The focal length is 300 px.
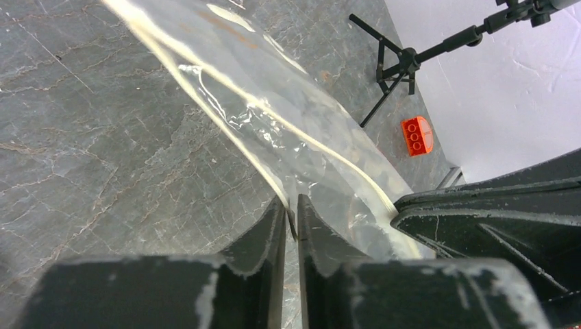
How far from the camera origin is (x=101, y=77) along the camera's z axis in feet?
0.773

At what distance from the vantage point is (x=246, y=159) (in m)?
0.307

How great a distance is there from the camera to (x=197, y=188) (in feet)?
0.885

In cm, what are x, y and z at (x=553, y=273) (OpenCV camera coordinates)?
(11.6, 4.8, 13.1)

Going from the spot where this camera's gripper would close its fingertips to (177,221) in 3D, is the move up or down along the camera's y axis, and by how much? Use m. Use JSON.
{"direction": "down", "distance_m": 0.029}

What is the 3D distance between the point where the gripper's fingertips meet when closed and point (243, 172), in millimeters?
162

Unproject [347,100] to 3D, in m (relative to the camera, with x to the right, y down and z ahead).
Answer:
(0.077, -0.095, 0.432)

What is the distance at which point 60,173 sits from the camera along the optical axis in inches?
8.21

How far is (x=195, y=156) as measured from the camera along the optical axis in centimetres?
27.4

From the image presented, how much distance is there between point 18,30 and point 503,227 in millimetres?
320

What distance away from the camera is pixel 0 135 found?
0.193 meters

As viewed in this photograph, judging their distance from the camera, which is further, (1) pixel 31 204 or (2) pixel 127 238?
(2) pixel 127 238

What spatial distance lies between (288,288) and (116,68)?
26.2cm

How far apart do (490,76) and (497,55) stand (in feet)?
0.120

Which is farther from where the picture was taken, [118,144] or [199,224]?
[199,224]

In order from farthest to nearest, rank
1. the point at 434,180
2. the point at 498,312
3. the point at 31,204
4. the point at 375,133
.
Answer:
the point at 434,180
the point at 375,133
the point at 31,204
the point at 498,312

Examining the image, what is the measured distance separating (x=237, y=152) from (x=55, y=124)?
146 mm

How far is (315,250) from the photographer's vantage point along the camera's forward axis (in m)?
0.080

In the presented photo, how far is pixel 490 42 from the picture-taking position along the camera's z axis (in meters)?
0.507

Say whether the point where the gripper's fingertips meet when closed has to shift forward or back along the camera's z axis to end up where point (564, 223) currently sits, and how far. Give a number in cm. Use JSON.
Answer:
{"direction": "back", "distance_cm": 3.8}

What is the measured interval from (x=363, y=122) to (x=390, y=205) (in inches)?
12.25

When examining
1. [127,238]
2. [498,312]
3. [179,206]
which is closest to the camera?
[498,312]

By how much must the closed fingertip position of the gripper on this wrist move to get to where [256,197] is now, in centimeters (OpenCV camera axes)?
(-3.8, 1.5, 15.7)

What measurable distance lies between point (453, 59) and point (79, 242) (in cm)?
62.4

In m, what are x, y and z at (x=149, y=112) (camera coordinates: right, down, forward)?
(-0.126, -0.046, 0.254)

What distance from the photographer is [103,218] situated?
0.220 metres

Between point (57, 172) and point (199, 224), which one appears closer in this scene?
point (57, 172)
